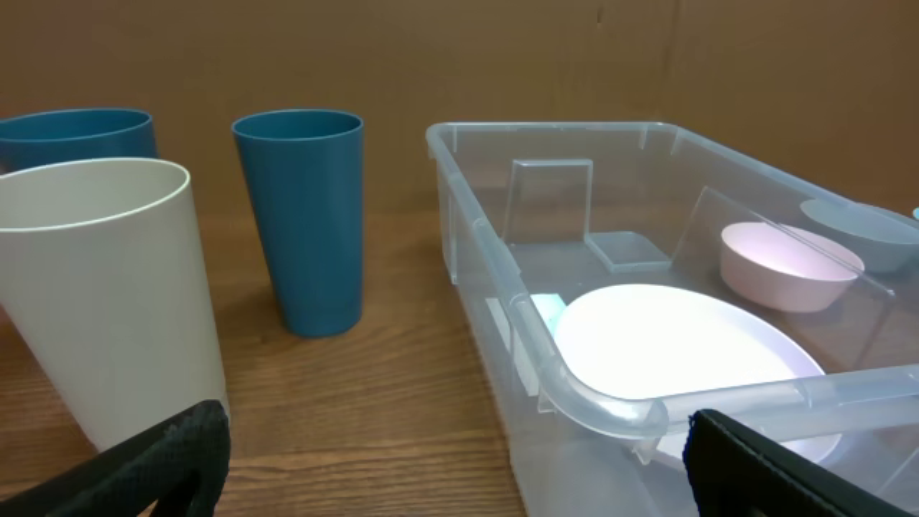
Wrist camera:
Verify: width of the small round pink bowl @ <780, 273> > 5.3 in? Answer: no
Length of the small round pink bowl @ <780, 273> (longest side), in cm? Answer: 11.0
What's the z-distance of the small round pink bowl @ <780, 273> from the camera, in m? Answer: 0.370
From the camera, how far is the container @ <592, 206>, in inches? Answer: 20.7
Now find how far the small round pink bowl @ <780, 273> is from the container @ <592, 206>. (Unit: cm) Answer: 20.2
